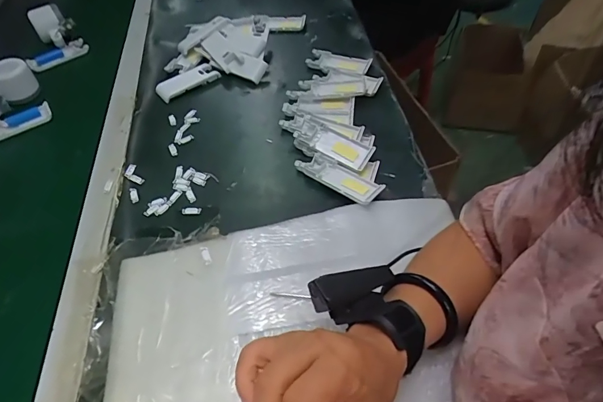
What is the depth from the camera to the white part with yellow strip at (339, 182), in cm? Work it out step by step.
Opposite edges: (295, 160), (374, 198)
Real size parallel to the image plane: about 11.2 cm
Apparent size = sqrt((374 - 295)^2 + (198 - 160)^2) = 88 px
Focal length: about 400 px
Distance from the camera = focal length * real size / apparent size = 400 * 11.2 / 88 = 50.9 cm
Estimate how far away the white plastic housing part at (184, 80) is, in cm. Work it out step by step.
Opposite edges: (160, 97), (216, 70)
Real size parallel to the image plane: about 10.3 cm
Apparent size = sqrt((216 - 160)^2 + (97 - 70)^2) = 62 px
Distance from the camera = focal length * real size / apparent size = 400 * 10.3 / 62 = 66.5 cm
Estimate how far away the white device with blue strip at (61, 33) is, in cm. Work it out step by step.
Opposite edges: (49, 3), (48, 69)
Real size parallel to the image plane: about 12.1 cm
Apparent size = sqrt((49 - 48)^2 + (69 - 3)^2) = 66 px
Distance from the camera = focal length * real size / apparent size = 400 * 12.1 / 66 = 73.3 cm
